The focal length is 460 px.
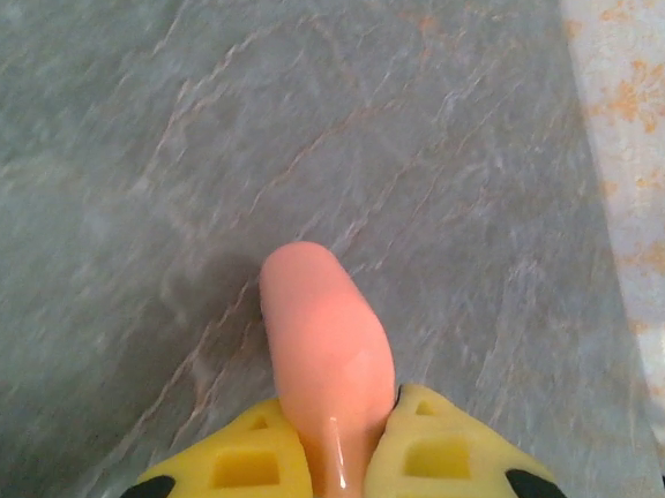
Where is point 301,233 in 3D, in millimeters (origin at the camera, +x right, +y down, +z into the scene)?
(-9, -5, 141)

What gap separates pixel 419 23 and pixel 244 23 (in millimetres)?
99

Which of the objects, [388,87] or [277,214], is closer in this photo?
[277,214]

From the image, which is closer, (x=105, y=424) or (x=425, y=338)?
(x=105, y=424)

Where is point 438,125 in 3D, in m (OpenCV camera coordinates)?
(0.047, -0.055, 0.202)

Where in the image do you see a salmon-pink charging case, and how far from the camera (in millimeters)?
(323, 354), 73 millimeters

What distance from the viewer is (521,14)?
0.936 feet

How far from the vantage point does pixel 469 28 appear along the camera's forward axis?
233 millimetres

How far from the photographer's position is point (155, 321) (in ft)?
0.350

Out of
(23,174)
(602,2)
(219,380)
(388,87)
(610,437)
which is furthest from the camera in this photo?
(602,2)

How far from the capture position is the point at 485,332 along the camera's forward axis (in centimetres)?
21.4

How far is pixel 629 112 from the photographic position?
1.242 feet

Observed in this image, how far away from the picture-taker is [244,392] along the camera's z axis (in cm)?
12.1

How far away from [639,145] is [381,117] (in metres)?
0.322

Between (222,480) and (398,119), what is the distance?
15.1 centimetres

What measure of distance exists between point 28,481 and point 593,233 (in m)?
0.371

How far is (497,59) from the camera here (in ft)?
0.828

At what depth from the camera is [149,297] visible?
0.106 meters
